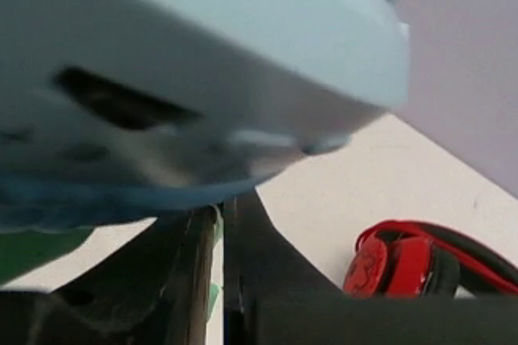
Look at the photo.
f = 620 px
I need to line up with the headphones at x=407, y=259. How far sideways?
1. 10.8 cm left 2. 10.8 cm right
2.
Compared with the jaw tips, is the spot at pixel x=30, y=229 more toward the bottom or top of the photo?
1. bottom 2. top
1.
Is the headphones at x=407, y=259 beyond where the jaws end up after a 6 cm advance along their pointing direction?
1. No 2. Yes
2.
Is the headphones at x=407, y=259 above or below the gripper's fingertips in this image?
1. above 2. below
2.
